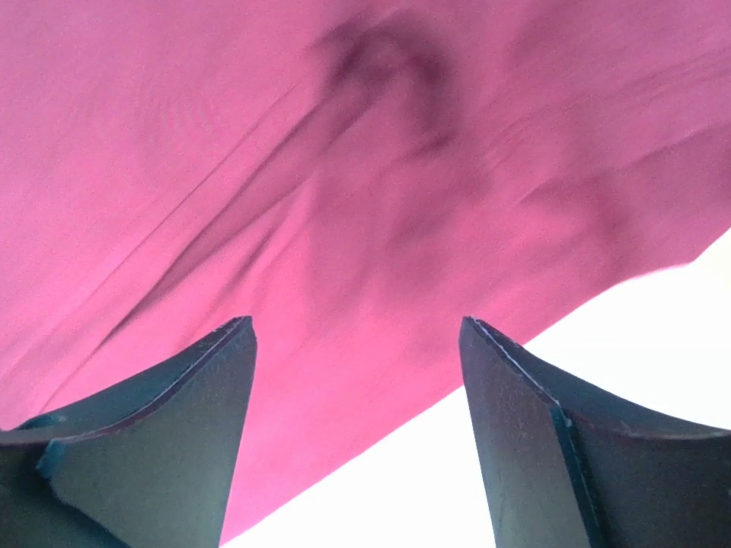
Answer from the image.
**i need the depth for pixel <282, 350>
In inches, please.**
8.8 inches

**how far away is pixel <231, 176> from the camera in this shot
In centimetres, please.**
19.4 centimetres

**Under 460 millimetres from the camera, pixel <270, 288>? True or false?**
true

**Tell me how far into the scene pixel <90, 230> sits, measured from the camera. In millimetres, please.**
200 millimetres

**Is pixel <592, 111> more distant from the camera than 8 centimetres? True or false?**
true

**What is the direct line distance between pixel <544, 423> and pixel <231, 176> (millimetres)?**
153 millimetres

